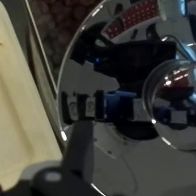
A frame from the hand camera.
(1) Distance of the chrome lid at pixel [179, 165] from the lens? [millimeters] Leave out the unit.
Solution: 200
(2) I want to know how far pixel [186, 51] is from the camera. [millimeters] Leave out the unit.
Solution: 202
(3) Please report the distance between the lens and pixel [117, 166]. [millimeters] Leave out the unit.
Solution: 202
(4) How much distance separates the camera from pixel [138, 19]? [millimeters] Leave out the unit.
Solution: 207
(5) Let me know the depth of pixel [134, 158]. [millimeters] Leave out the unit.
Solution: 201
